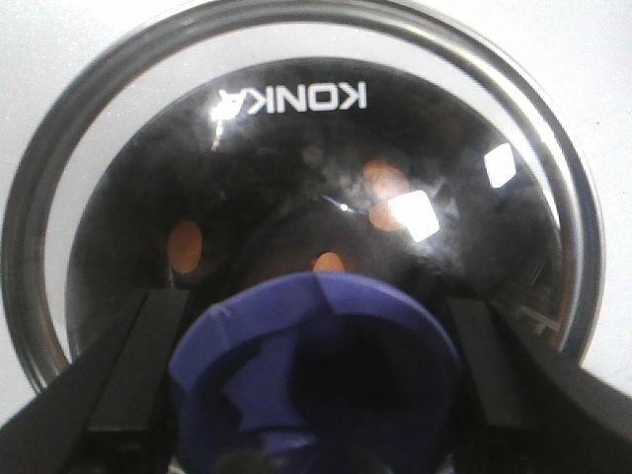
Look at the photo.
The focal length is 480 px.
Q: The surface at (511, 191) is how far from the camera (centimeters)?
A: Approx. 18.0 cm.
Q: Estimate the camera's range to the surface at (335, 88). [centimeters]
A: Approx. 18.0 cm.
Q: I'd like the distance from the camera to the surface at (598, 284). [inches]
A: Approx. 6.9 in.
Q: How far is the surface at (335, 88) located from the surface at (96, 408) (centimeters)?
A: Approx. 13.7 cm.
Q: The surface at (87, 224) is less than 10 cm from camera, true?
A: No.
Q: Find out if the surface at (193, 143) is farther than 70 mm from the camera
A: Yes.
